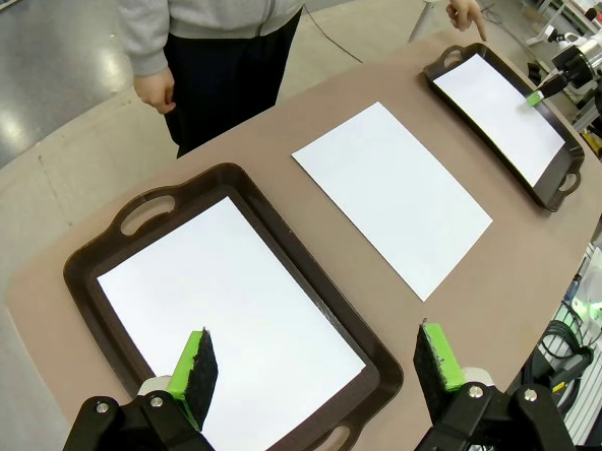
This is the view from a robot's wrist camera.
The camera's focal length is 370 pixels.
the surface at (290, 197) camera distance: 53 centimetres
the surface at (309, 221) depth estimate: 52 centimetres
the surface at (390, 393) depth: 42 centimetres
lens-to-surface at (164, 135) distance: 153 centimetres
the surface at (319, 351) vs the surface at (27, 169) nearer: The surface at (319, 351)
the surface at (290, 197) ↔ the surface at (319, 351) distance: 22 centimetres
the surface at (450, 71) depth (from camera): 71 centimetres
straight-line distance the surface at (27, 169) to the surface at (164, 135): 68 centimetres
